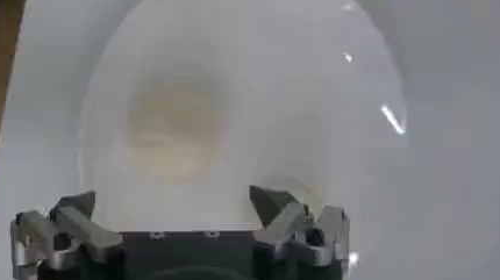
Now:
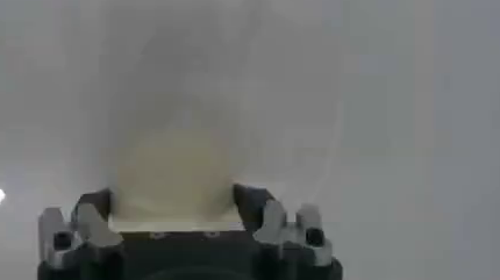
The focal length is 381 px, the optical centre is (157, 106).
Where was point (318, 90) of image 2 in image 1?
[383, 175]
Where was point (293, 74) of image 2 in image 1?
[368, 162]
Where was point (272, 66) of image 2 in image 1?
[356, 154]
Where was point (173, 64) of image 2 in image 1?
[296, 143]
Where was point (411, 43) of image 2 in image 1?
[447, 152]
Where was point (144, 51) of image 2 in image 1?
[280, 132]
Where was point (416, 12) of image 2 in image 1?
[454, 131]
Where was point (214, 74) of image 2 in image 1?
[319, 154]
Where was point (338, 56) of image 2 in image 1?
[400, 155]
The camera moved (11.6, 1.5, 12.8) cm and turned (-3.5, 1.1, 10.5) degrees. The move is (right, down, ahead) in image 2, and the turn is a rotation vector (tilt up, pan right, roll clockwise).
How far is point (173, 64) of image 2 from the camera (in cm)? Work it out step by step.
In image 1: (296, 143)
Lens distortion: small
Without the rotation = (296, 143) rotated by (3.5, -1.1, -10.5) degrees = (290, 95)
Shift in x = 290 − 173 = 117 px
Pixels from centre = 290 − 157 = 133 px
Depth = (focal length × move right − pixels from centre × move ahead) ÷ shift = (381 × 11.6 − 133 × 12.8) ÷ 117 = (4419.6 − 1702.4) ÷ 117 = 2717.2 ÷ 117 = 23.2 cm
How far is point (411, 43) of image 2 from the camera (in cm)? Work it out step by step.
In image 1: (447, 152)
Lens distortion: too large to triangulate
Depth ≈ 28.2 cm
